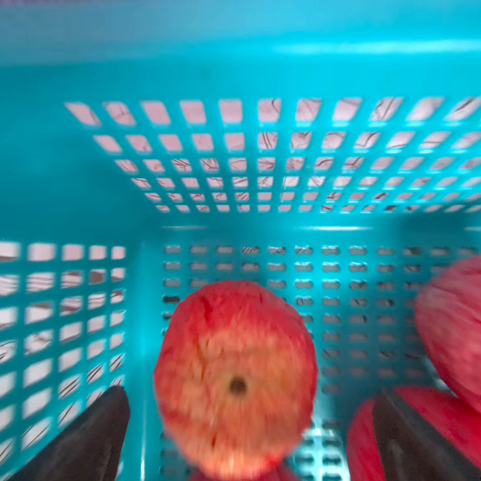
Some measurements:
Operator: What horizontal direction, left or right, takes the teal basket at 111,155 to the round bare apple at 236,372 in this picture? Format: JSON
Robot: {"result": "right"}
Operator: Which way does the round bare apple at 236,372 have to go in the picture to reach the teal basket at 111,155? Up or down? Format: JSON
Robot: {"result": "up"}
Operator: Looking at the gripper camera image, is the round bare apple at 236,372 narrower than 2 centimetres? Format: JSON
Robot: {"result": false}
